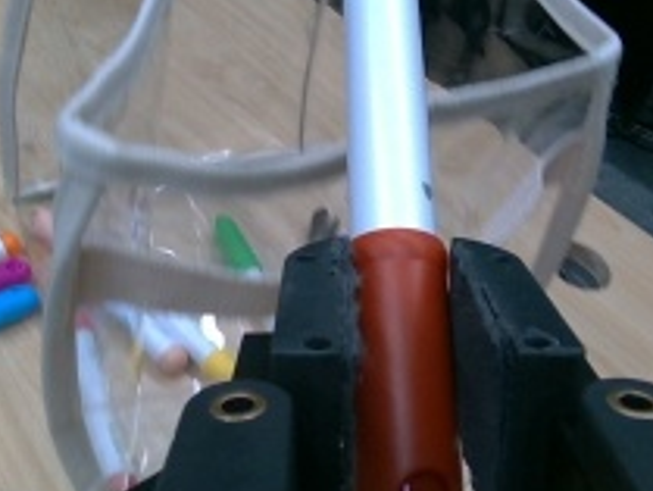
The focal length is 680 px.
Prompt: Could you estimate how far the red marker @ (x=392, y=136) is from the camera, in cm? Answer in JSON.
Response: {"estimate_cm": 11.4}

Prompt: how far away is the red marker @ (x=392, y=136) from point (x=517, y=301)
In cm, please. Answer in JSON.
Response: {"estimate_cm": 4.3}

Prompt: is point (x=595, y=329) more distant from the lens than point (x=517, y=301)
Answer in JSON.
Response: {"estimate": true}

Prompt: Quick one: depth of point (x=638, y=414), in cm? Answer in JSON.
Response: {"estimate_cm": 6.5}

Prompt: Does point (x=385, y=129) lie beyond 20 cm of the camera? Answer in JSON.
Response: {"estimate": false}

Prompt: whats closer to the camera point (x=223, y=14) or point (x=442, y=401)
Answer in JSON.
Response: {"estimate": "point (x=442, y=401)"}

